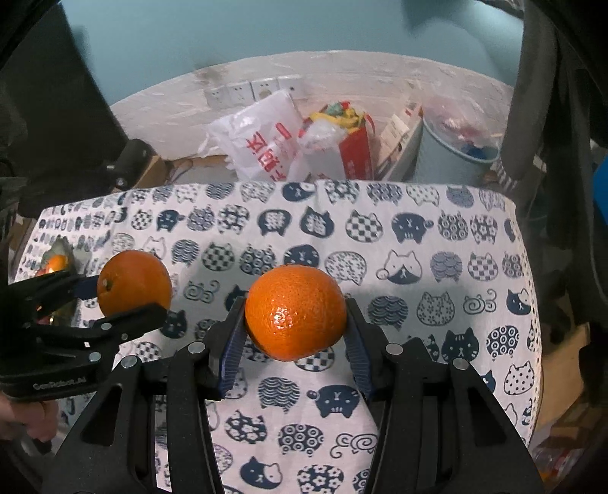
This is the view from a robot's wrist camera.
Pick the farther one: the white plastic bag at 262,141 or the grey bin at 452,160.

The white plastic bag.

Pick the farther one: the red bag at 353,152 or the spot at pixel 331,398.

The red bag at 353,152.

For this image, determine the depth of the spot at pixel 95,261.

26.5cm.

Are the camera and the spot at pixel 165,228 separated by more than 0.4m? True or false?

False.

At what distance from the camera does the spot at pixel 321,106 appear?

64.3cm.

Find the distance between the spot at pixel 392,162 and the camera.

62.5cm.

